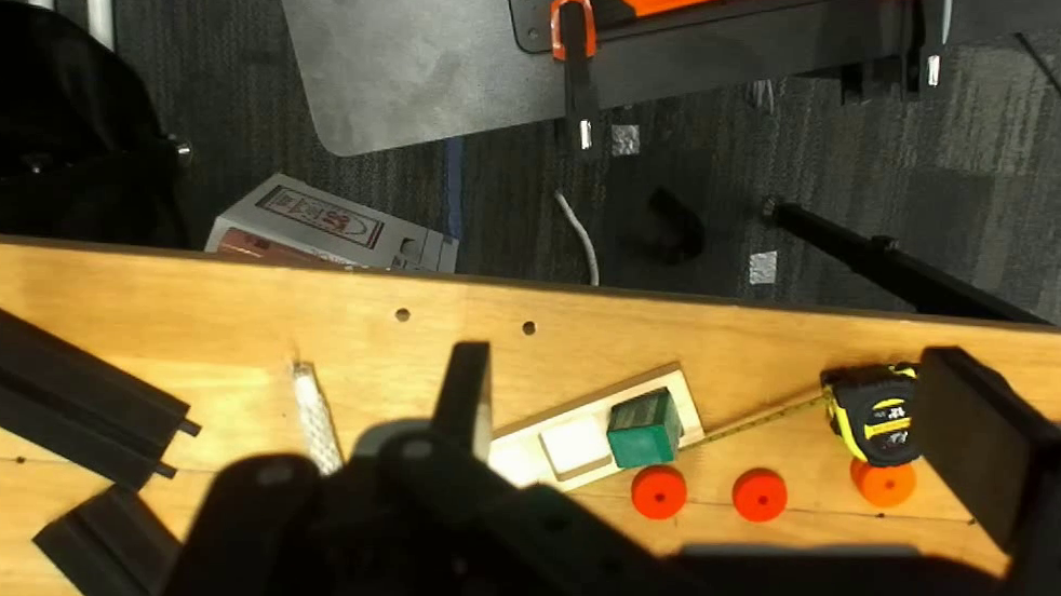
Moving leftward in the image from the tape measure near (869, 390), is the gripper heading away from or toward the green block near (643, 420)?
toward

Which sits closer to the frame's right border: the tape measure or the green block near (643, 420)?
the tape measure

